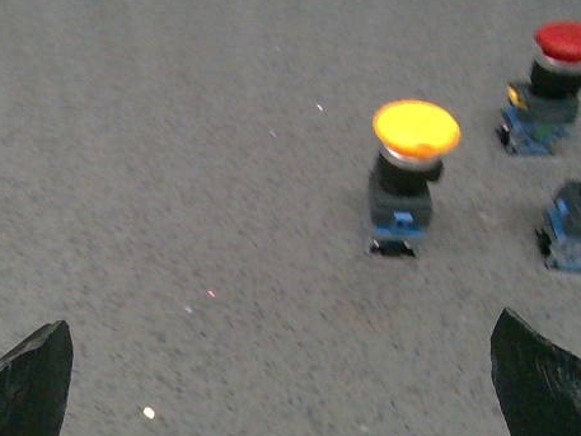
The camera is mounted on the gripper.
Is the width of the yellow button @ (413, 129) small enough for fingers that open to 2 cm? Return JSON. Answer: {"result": false}
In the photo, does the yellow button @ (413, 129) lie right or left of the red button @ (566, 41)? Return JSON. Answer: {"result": "left"}
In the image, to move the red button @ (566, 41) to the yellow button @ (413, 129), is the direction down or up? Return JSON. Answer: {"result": "down"}
